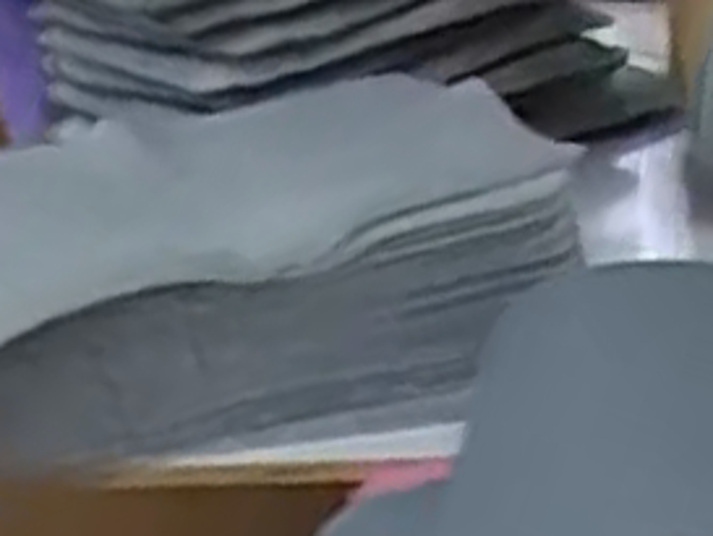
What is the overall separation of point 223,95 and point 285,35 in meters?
0.035

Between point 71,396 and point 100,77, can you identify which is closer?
point 71,396

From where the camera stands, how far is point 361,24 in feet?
2.408

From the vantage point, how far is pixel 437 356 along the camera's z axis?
55.2 cm

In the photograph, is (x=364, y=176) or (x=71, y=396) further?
(x=364, y=176)

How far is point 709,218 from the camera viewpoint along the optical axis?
2.257 feet

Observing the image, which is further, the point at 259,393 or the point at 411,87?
the point at 411,87

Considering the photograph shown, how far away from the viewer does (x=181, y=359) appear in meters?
0.523

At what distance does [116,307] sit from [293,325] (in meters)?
0.055

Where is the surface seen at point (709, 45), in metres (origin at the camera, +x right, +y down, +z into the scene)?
(0.137, -0.086, 0.668)

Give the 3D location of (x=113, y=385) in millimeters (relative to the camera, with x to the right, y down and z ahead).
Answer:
(-71, 34, 521)

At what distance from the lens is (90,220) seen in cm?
58.3

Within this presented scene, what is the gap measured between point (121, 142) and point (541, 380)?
18.9 centimetres

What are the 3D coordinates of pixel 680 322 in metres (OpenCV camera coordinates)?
(0.100, 0.017, 0.533)

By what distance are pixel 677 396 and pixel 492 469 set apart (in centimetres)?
7.0

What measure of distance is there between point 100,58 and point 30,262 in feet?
0.669

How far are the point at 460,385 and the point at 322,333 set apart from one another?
0.048 meters

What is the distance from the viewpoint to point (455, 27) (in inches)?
29.18

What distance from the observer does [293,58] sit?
714mm

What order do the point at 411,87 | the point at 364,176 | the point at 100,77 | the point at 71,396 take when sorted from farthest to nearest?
1. the point at 100,77
2. the point at 411,87
3. the point at 364,176
4. the point at 71,396

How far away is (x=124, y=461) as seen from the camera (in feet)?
1.772

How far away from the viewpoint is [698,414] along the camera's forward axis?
548 mm

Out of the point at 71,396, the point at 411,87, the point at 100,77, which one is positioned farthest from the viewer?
the point at 100,77
